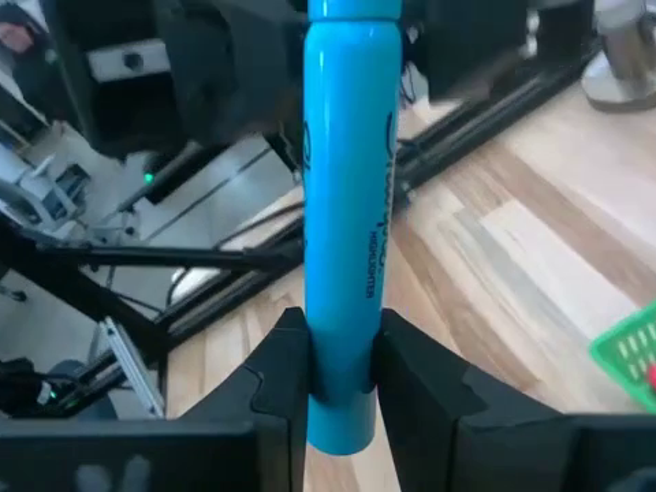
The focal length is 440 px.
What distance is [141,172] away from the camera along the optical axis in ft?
3.268

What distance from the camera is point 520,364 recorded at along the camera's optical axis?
368 millimetres

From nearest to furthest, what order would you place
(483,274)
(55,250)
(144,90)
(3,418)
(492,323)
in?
(144,90) < (492,323) < (483,274) < (55,250) < (3,418)

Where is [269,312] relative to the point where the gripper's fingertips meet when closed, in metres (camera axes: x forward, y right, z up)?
(0.465, -0.080, -0.067)

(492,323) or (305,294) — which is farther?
(492,323)

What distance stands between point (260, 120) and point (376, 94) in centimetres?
5.3

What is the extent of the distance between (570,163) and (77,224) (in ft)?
10.900

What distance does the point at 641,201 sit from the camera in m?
0.403

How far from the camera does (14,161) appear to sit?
3.494 meters

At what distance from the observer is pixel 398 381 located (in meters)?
0.081

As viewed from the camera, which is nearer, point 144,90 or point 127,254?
point 144,90

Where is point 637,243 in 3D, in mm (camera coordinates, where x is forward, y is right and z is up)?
(381, 256, 2)

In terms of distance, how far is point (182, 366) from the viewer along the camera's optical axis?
23.63 inches

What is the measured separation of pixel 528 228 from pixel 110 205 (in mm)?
3305

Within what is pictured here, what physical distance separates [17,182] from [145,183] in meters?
2.613

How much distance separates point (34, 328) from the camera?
2878 millimetres

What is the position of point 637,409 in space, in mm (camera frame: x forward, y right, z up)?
(309, 208, -110)

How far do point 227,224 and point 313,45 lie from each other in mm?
2418

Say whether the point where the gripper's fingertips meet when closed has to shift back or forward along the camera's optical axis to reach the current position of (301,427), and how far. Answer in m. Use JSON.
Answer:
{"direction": "back", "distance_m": 0.036}

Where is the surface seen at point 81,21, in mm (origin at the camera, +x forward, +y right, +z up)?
(145, -84, 77)

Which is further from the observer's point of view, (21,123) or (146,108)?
(21,123)

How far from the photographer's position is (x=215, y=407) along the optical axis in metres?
0.060

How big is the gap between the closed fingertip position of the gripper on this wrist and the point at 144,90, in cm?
11.3

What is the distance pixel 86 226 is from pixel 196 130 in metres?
3.451

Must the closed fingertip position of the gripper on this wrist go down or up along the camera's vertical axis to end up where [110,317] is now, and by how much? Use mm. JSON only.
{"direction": "down", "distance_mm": 77}

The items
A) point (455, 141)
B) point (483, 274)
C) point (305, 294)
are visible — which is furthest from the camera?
point (455, 141)

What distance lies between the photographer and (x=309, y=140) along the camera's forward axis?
79 millimetres
